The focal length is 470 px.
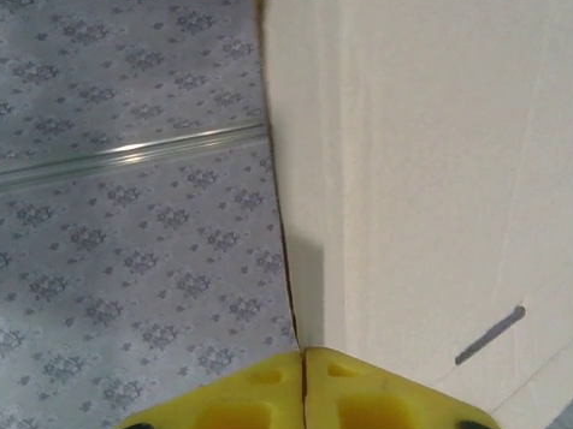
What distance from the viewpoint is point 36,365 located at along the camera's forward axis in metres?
0.641

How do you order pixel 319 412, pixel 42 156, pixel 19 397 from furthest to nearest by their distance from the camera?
pixel 42 156 → pixel 19 397 → pixel 319 412

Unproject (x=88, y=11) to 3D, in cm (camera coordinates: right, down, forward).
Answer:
(-22.1, -22.7, 51.8)

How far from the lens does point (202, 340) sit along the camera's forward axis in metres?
0.700

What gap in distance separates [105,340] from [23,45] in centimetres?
39.8

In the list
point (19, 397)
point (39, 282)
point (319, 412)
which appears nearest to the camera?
point (319, 412)

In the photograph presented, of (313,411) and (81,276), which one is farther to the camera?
(81,276)

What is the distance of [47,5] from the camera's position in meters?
0.495

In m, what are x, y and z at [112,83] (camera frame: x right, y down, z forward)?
(-0.236, -0.179, 0.637)

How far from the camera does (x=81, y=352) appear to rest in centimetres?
65.9

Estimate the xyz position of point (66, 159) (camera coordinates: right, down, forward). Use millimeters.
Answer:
(-348, -88, 749)

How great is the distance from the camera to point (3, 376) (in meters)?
0.628

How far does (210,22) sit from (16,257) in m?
0.436

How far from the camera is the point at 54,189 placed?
74.1 cm

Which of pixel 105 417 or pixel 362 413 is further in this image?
pixel 105 417

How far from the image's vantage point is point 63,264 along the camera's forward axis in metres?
0.700

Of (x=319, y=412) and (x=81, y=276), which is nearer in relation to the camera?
(x=319, y=412)

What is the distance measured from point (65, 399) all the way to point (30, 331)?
106mm

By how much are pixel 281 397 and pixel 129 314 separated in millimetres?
670

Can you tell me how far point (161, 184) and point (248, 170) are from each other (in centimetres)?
15.1

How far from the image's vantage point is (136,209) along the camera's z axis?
0.758 m

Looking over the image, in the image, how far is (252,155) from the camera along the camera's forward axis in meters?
0.846

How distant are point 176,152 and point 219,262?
0.684 feet
